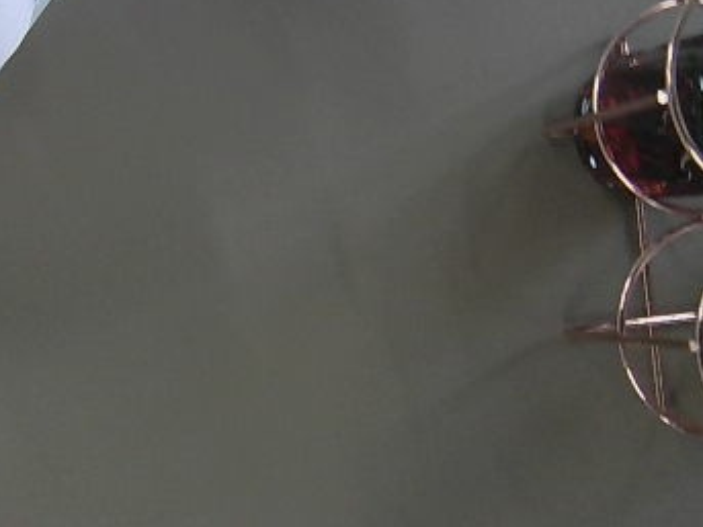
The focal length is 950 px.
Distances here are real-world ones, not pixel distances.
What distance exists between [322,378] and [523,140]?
15.1cm

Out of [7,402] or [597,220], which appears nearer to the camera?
[7,402]

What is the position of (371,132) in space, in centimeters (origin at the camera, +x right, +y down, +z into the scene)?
(1.0, -6.3, 46.0)

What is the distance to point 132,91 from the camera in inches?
17.26

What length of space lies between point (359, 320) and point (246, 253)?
0.063 meters

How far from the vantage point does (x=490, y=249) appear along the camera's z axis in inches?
18.51

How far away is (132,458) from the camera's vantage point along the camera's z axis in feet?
1.433

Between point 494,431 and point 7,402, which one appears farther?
point 494,431

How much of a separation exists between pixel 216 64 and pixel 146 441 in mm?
180

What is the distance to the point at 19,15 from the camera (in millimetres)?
325

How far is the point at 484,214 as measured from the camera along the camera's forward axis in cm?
47.0

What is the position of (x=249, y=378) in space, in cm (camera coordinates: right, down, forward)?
(-4.8, 5.4, 44.8)

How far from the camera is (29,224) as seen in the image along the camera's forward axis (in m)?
0.429

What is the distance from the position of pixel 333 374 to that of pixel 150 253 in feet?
0.340

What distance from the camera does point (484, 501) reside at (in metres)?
0.468

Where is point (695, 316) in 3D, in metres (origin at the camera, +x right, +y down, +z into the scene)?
(0.167, 0.026, 0.489)

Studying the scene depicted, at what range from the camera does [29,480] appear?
0.428 metres

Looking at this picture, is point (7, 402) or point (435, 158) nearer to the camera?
point (7, 402)

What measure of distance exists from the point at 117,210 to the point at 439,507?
0.681 ft

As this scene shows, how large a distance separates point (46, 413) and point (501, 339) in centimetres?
21.8

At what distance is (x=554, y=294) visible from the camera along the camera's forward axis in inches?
18.74
